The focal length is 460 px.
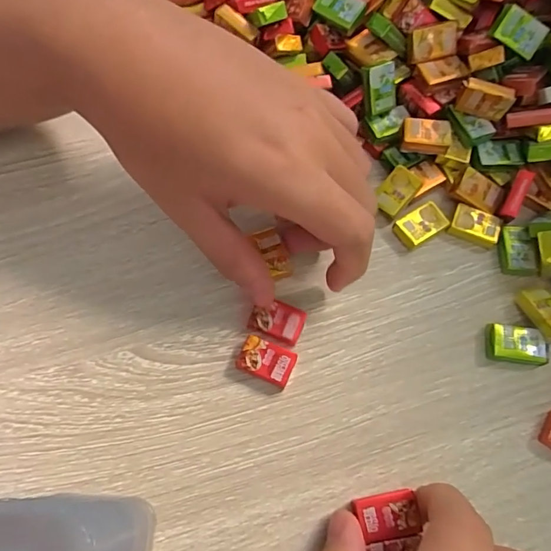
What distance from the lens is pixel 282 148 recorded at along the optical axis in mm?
173

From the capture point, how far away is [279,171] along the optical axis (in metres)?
0.172

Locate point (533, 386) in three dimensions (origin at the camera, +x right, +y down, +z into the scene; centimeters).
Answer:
(12.4, 5.3, 21.9)

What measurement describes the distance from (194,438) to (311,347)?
2.70 inches

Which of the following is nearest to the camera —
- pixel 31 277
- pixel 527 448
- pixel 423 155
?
pixel 527 448

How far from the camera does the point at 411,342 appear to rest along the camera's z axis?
0.741 feet

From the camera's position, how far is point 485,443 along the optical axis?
0.685 ft

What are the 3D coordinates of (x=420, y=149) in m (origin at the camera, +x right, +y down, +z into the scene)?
(0.079, -0.069, 0.249)

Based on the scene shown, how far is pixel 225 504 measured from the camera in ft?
0.640

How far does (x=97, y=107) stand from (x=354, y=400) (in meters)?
0.169

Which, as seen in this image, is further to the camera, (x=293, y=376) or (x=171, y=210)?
(x=293, y=376)

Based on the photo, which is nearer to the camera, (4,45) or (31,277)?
(4,45)

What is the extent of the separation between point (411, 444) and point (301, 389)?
55 millimetres

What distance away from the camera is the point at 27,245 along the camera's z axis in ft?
0.788

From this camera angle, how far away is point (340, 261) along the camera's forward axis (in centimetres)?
20.4

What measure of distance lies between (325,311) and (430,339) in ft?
0.176

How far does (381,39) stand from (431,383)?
0.187 metres

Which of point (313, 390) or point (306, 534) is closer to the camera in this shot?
point (306, 534)

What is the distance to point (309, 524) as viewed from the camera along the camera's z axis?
0.194 metres

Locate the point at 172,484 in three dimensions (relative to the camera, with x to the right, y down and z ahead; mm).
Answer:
(-45, 91, 197)

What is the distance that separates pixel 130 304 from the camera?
230 millimetres

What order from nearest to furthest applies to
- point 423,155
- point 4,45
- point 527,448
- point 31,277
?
point 4,45 → point 527,448 → point 31,277 → point 423,155

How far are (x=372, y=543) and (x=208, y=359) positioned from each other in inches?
4.14
